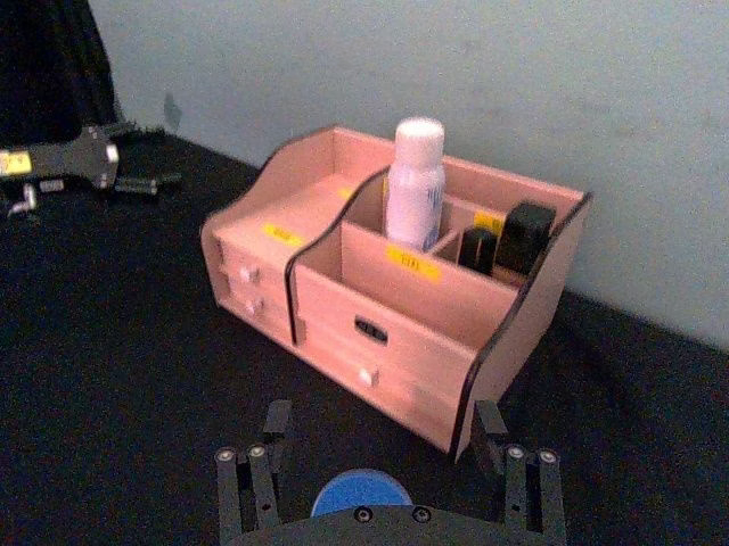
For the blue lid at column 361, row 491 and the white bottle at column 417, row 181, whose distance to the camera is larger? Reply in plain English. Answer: Probably the white bottle.
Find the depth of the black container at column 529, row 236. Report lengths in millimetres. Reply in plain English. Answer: Around 299 millimetres.
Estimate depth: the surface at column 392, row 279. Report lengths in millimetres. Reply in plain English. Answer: 370 millimetres, roughly.
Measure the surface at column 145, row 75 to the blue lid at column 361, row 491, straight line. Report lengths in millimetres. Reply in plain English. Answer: The distance is about 896 millimetres.
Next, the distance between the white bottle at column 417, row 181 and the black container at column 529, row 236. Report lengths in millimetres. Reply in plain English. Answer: ~88 millimetres
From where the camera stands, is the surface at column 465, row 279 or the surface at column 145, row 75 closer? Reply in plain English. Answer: The surface at column 465, row 279 is closer.
